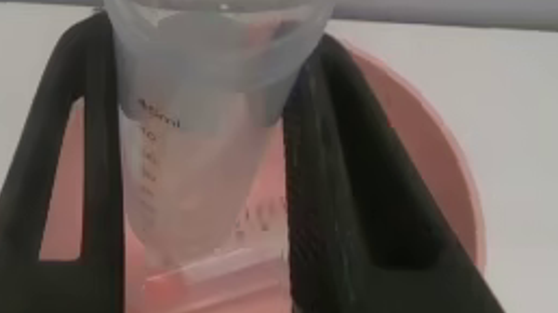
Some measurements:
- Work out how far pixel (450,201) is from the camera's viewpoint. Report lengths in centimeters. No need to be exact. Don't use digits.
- twenty-four centimetres
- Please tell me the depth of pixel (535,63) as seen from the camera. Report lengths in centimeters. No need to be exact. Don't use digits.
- thirty-five centimetres
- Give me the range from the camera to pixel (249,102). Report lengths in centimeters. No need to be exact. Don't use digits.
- eleven centimetres
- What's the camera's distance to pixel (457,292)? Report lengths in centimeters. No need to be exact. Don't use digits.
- eight centimetres
